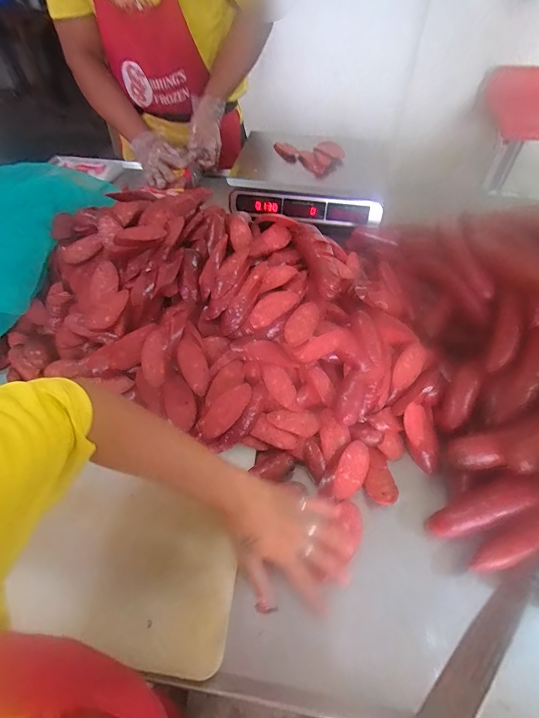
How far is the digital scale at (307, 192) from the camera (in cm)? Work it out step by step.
Edges: (226, 177), (385, 190)
Real size: about 39.0 cm
Apparent size = sqrt((385 - 226)^2 + (190 - 177)^2) = 160 px
Focal length: about 370 px
Depth = focal length * real size / apparent size = 370 * 39.0 / 160 = 90.2 cm
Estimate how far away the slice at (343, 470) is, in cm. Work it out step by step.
Edges: (366, 445), (329, 498)
Real size: about 8.5 cm
Apparent size = sqrt((366 - 329)^2 + (498 - 445)^2) = 65 px
Depth = focal length * real size / apparent size = 370 * 8.5 / 65 = 48.4 cm
